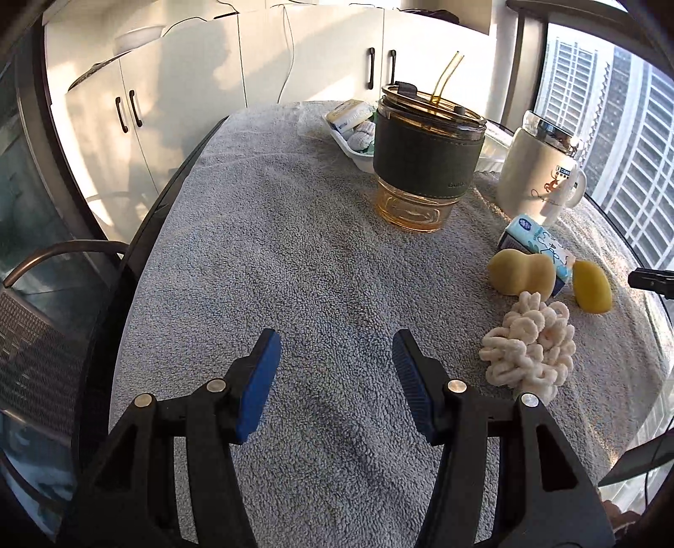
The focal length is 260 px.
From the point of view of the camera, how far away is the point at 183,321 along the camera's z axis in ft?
0.520

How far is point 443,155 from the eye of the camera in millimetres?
154

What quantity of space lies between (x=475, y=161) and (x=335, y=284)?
14.3 cm

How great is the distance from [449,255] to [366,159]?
0.426ft

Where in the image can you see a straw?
(440, 89)

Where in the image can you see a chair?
(37,337)

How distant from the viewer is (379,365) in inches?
5.59

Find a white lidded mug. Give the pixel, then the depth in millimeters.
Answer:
(536, 172), 188 millimeters

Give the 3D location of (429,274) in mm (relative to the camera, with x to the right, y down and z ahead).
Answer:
(71, 4, 187)

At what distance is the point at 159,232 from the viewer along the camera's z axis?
22.8 cm

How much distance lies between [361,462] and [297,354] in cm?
7.3

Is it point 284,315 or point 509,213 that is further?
point 509,213

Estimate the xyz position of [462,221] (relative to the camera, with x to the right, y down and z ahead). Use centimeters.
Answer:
(12.6, -4.7, 23.2)

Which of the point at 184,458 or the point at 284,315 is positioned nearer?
the point at 184,458

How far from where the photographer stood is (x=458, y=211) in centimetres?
24.2

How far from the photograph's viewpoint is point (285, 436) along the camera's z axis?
11.4 cm

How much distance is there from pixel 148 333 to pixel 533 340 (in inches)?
9.81

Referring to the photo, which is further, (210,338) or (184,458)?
(210,338)

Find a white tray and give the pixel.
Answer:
(349, 143)

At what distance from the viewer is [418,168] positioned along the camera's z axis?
0.549 ft

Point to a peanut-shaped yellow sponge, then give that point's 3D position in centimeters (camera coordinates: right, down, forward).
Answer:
(520, 274), at (13.3, 0.4, 15.1)

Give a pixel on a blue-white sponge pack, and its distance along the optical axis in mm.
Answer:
(536, 246), 171 mm

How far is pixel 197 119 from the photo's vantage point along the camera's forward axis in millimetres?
593
